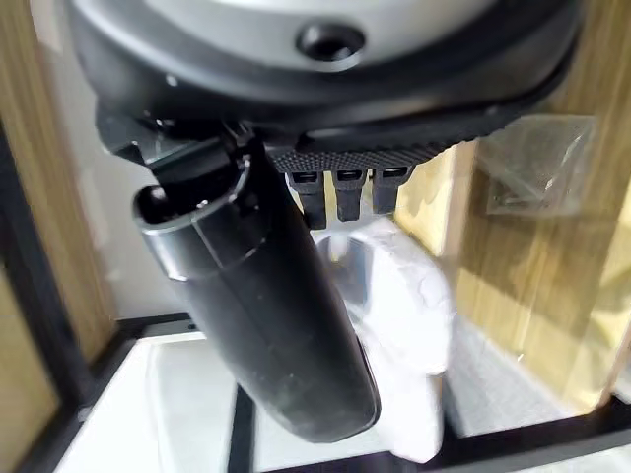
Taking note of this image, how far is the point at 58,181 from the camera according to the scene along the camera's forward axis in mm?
382

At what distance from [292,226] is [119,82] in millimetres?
41

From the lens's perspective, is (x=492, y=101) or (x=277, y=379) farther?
(x=277, y=379)

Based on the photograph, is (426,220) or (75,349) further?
(75,349)

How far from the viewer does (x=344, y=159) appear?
0.229 feet

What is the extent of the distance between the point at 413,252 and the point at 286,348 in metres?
0.131

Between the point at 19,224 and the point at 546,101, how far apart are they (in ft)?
1.835

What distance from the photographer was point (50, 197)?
0.364m

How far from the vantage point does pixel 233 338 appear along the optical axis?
72 mm

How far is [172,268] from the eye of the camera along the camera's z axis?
6.1cm

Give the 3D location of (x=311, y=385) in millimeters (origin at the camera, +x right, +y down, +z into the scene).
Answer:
(-1, 40, 84)

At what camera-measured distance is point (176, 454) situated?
538 mm

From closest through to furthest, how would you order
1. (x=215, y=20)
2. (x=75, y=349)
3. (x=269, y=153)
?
(x=215, y=20)
(x=269, y=153)
(x=75, y=349)

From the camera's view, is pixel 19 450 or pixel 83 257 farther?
pixel 83 257

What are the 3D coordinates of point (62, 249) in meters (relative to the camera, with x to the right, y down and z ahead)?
(-0.322, 0.007, 0.379)

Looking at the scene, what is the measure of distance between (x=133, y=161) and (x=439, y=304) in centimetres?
16.3

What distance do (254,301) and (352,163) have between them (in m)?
0.041

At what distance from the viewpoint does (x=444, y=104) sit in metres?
0.050

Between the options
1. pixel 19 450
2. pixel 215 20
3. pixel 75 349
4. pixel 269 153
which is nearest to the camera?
pixel 215 20

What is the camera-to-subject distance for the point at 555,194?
1.025ft

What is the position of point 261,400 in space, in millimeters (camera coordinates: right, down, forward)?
(-15, 45, 86)

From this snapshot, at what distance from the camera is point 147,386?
2.096ft

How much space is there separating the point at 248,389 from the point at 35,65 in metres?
0.495
